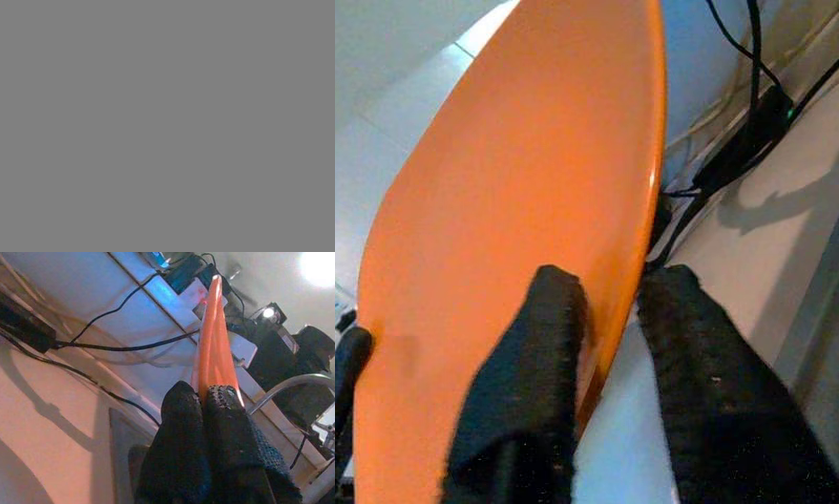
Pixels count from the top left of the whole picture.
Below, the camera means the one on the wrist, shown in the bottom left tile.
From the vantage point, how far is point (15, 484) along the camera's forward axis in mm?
231

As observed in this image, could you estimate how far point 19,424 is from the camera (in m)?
0.294

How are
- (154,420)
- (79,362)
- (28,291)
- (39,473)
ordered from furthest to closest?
(154,420)
(79,362)
(28,291)
(39,473)

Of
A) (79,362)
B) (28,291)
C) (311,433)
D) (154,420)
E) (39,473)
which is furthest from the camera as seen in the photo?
(311,433)

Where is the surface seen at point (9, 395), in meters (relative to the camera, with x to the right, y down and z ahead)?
(-0.183, 0.021, 0.321)

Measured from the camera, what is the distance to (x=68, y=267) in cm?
47.5

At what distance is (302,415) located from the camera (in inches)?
29.22

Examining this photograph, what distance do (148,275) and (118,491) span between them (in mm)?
365

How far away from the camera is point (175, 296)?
0.519 m

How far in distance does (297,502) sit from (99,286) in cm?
50.0

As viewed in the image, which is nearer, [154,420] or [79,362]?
[79,362]

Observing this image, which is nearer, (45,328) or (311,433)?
(45,328)

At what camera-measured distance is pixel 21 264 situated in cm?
45.8

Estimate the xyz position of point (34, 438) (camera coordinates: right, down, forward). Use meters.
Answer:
(-0.142, 0.065, 0.295)

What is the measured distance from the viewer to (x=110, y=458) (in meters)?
0.385

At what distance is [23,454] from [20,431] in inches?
1.21

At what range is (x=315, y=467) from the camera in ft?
2.595

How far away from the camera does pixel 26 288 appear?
468 mm

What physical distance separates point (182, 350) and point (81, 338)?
205 mm

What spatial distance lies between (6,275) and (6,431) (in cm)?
30.9

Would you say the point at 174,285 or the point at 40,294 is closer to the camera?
the point at 40,294

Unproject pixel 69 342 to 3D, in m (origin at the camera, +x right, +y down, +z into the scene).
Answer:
(-0.183, -0.068, 0.516)

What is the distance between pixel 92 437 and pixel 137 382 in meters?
0.224
